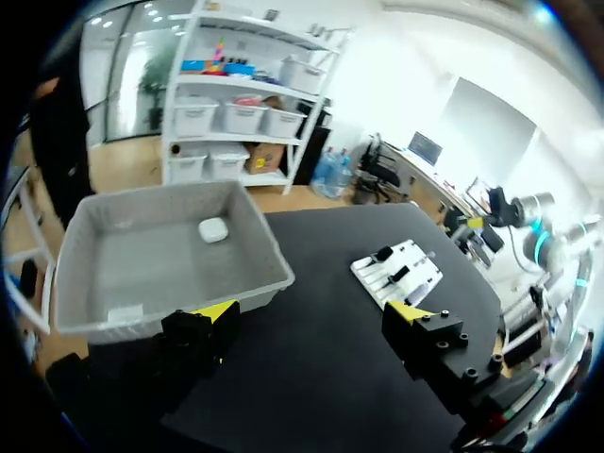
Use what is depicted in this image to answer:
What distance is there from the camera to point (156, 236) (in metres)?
0.286

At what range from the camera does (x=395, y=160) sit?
2748 mm

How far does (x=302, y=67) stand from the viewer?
107.6 centimetres

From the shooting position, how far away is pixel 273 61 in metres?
1.291

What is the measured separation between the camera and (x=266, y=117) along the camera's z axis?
1.340m

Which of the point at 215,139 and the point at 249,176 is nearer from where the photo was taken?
the point at 215,139

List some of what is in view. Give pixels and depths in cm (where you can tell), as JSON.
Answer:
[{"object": "white case", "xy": [213, 229], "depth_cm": 33.3}, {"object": "box", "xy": [122, 273]}]

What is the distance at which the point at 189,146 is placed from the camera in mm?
1299

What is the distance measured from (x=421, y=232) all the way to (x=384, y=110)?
2.369m

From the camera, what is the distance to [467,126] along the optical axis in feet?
6.376

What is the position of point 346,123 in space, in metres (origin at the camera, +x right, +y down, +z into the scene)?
(0.441, -1.332, 2.189)

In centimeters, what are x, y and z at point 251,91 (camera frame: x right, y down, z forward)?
(-54.2, -126.2, 142.0)

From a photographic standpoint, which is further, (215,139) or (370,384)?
(215,139)

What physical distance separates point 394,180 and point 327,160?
3.198 feet

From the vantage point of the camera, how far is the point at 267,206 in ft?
5.741

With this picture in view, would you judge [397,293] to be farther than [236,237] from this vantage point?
Yes

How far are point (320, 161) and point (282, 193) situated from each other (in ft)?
1.919

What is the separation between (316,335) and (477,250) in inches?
78.18
